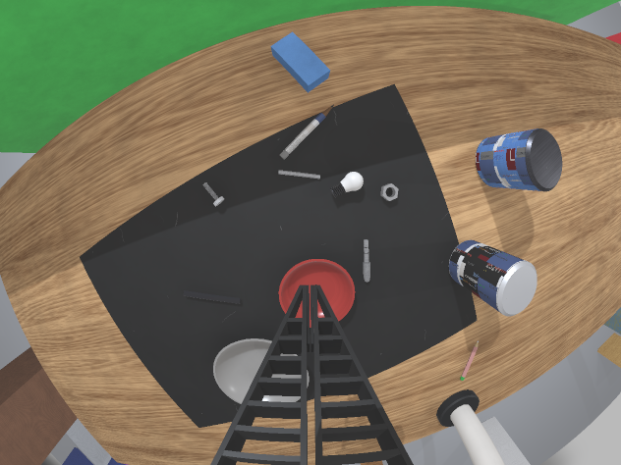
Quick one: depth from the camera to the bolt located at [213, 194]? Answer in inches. About 12.5 in
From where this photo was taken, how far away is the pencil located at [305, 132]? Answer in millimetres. About 309 mm
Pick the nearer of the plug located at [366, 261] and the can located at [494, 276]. The can
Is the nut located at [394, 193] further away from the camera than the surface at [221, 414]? No
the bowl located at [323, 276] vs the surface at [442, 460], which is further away The surface at [442, 460]
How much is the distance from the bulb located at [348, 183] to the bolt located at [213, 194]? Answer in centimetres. About 16.2 cm
